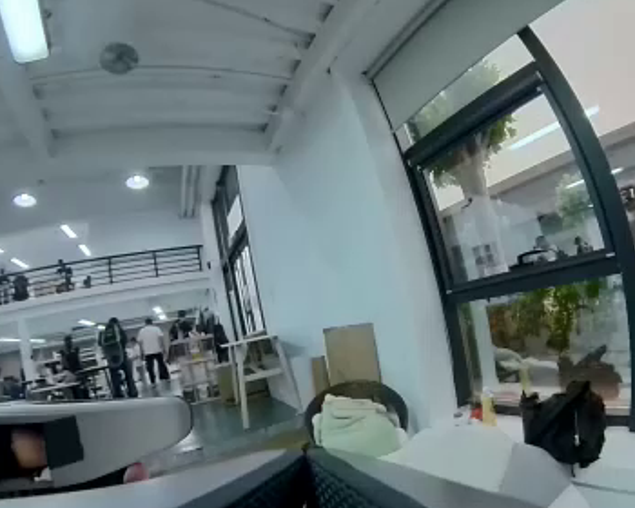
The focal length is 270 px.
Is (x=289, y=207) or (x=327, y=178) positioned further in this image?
(x=289, y=207)

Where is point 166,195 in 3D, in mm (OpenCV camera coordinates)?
(-3354, -1422, 5722)

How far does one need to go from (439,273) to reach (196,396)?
10.229ft

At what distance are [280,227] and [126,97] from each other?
164.8cm

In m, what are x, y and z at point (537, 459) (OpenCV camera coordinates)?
(0.776, 0.657, 0.615)

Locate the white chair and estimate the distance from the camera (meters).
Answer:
(465, 463), 0.784 meters

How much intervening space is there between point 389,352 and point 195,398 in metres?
2.72

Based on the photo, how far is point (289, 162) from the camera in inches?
92.24

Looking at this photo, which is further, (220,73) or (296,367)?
(296,367)

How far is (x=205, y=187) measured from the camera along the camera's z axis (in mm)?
5780

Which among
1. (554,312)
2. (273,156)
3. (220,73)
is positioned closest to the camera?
(554,312)

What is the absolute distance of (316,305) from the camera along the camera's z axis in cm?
214.4

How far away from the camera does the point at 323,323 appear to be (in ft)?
6.74

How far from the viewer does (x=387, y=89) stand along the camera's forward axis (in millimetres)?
1637

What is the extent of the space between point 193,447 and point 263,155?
2520mm

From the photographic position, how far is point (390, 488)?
0.06 metres

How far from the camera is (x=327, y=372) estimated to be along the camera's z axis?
2051 millimetres

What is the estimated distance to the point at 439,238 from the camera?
1.47m
